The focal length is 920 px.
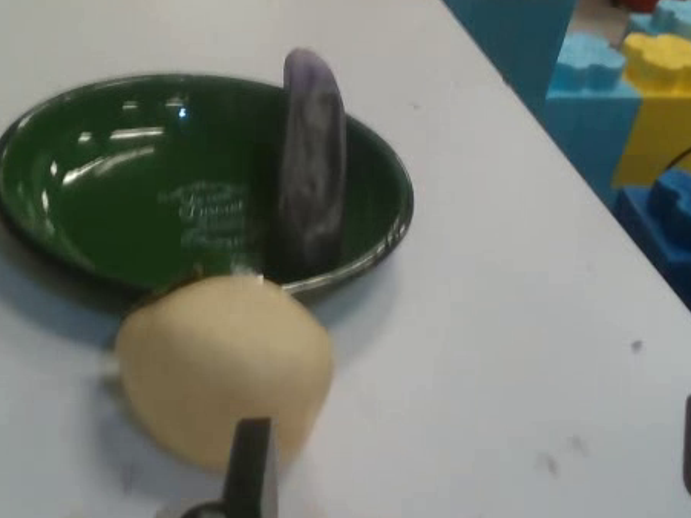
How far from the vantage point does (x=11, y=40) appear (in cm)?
65.7

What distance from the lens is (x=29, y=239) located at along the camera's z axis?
41.9 cm

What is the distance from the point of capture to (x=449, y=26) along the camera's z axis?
0.800 m

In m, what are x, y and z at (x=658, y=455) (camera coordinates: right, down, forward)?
(0.138, 0.088, 0.419)

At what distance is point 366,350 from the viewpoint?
44.7 centimetres

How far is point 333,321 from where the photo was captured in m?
0.460

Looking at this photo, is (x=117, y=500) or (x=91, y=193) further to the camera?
(x=91, y=193)

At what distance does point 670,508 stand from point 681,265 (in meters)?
0.674

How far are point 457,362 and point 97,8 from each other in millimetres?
442

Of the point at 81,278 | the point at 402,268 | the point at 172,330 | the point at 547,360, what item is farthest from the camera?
the point at 402,268

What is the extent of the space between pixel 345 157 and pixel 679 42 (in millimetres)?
1071

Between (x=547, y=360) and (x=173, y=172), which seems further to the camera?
(x=173, y=172)

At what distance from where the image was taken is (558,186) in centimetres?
60.6

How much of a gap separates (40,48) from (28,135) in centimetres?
18.1

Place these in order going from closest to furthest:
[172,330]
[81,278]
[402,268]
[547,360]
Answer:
[172,330]
[81,278]
[547,360]
[402,268]

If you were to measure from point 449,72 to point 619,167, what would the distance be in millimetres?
746

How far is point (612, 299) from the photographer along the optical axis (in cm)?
51.2

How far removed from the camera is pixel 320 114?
524 millimetres

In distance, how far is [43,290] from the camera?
0.443m

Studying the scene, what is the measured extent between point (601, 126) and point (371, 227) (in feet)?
3.024

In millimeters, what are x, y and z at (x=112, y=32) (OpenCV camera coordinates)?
(-174, -169, 691)

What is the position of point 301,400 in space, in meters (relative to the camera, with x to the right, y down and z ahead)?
(-0.017, 0.054, 0.348)
